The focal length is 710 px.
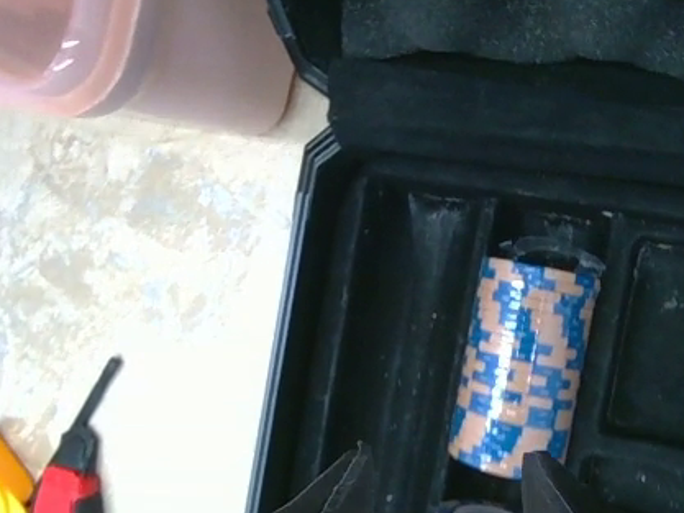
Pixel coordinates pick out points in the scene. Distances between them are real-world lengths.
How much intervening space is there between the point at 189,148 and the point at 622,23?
0.693 feet

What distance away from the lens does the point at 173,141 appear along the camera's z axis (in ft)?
1.131

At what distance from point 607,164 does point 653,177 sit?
1.4cm

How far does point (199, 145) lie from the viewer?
0.337 metres

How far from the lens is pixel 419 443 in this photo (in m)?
0.269

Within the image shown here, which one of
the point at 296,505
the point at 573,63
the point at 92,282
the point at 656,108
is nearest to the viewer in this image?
the point at 296,505

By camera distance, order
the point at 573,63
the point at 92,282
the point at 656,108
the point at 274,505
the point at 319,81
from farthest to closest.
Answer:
the point at 92,282 → the point at 274,505 → the point at 319,81 → the point at 573,63 → the point at 656,108

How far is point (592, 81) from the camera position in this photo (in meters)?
0.205

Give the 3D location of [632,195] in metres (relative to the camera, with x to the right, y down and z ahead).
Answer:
(0.089, -0.019, 0.208)

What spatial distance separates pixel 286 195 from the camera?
0.314 metres

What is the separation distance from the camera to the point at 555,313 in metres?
0.213

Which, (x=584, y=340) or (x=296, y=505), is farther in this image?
(x=584, y=340)

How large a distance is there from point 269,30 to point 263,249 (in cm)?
9.3

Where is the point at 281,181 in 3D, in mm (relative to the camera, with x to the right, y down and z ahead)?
(-25, -32, 316)

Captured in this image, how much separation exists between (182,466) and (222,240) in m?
0.104

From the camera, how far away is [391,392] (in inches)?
10.85

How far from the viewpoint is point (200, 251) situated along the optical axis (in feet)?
1.099

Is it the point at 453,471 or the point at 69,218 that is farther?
the point at 69,218

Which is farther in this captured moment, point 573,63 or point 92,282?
point 92,282

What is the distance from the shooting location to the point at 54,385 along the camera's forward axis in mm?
374

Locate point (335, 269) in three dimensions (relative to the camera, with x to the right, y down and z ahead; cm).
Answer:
(-0.2, 0.5, 25.9)

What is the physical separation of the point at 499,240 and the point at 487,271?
0.024 metres

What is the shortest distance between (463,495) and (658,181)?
0.129 meters
